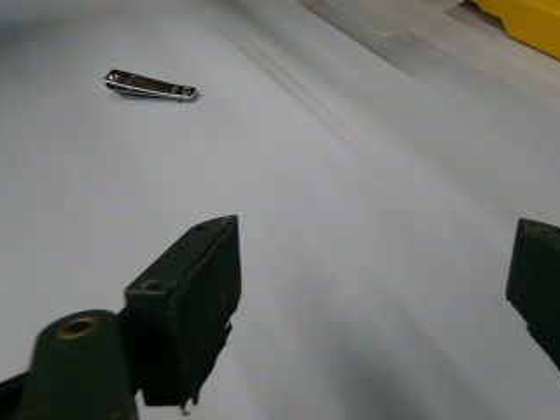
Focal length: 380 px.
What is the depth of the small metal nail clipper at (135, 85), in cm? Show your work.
Real size ~ 5.9 cm
Endpoints: (103, 78), (194, 99)
Size in pixels = sqrt((194 - 103)**2 + (99 - 78)**2) = 93 px
Distance = focal length * real size / size in pixels = 380 * 5.9 / 93 = 24.1 cm
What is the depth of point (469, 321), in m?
0.14
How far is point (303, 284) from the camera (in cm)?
15.2
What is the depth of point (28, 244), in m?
0.18
